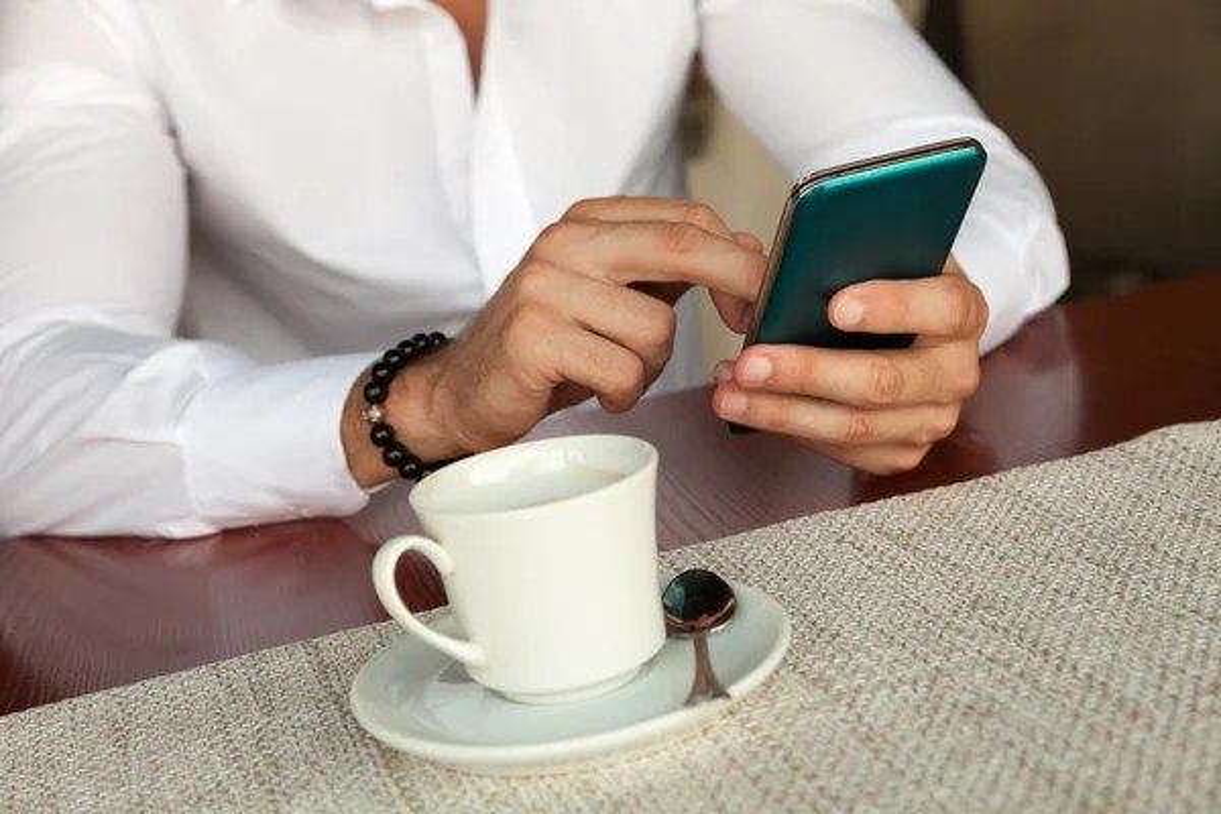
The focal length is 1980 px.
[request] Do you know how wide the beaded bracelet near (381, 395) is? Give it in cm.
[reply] ~6.3 cm
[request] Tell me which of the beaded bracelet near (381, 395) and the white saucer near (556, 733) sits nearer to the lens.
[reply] the white saucer
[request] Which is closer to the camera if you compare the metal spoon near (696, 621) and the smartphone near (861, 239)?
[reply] the metal spoon
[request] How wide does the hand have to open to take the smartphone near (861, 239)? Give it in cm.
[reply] ~7.7 cm
